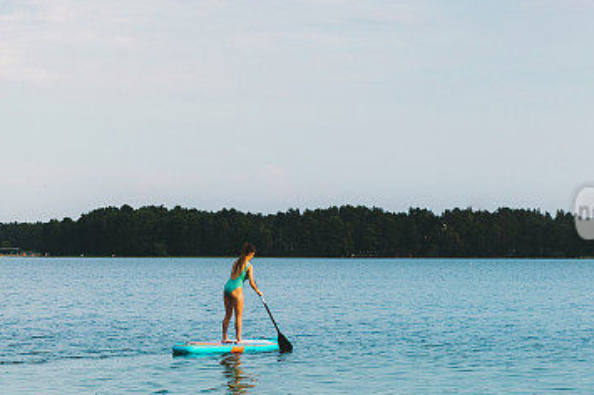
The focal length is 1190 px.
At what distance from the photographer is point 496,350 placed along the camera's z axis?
4400 centimetres

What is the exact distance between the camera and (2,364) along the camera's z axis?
36930mm

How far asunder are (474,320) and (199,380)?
117 feet

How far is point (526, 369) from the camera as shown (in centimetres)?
3641

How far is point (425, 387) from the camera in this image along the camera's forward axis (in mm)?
30562

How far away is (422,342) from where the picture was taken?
4821 centimetres

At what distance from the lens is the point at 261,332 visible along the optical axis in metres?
56.7

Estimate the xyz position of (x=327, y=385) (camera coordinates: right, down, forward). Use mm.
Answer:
(786, 4939, 31017)

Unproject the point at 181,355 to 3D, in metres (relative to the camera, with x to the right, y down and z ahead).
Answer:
(-3.81, 5.23, 39.00)

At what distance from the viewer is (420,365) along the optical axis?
37131 mm

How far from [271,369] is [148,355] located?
22.0ft

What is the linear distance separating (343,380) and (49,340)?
1904 centimetres

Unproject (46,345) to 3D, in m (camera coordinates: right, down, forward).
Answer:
(-9.56, 5.65, 44.89)

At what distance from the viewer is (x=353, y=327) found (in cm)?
5857

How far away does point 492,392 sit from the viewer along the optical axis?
96.9ft
